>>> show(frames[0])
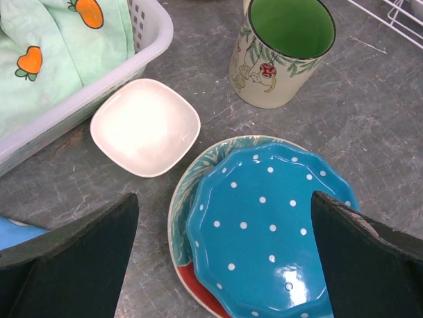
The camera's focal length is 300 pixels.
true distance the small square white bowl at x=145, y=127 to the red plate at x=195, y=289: 0.185 m
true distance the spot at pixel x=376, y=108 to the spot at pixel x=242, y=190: 0.259 m
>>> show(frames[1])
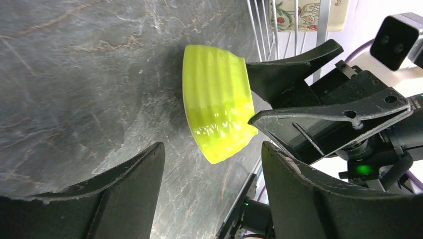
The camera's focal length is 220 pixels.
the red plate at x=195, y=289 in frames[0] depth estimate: 0.298 m
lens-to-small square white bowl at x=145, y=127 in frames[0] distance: 0.351 m
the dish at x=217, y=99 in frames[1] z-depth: 0.162 m
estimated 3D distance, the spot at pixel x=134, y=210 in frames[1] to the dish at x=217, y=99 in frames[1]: 0.095 m
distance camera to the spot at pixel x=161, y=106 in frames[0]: 0.350 m
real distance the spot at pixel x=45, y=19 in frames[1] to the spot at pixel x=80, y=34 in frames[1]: 0.017 m
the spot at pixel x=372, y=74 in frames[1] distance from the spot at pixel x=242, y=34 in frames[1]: 0.186 m
